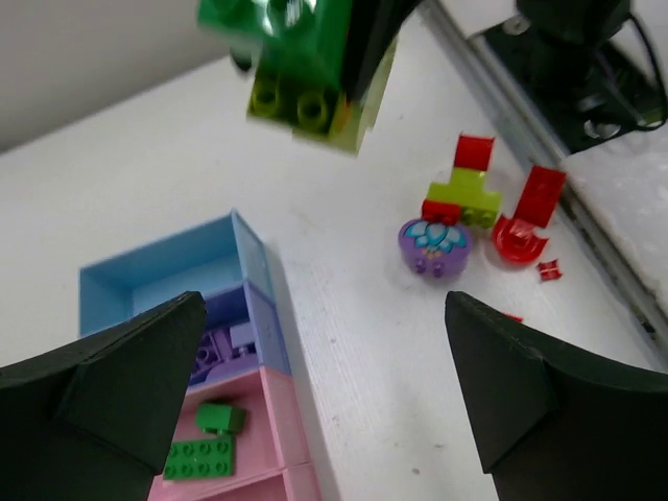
Operator: Of pixel 69,210 and pixel 645,126, which has the smaller depth?
A) pixel 645,126
B) pixel 69,210
Robot: A) pixel 645,126
Operator: whats closer to the camera pixel 571,394 or the bins seen at 157,271
A) the bins seen at 157,271
B) pixel 571,394
Robot: B) pixel 571,394
Operator: How far does the camera sit from pixel 506,142?
A) 17.1 inches
B) 34.3 inches
C) 68.9 inches
D) 138.3 inches
Robot: A) 17.1 inches
Operator: So how far is the bins seen at 157,271 from pixel 571,394?
A) 7.9 inches
B) 16.9 inches
C) 36.4 inches
D) 3.7 inches
Robot: B) 16.9 inches
Operator: In the actual world, pixel 69,210 is how far from pixel 645,126?
A) 26.5 inches
B) 17.8 inches
C) 12.0 inches
Robot: A) 26.5 inches
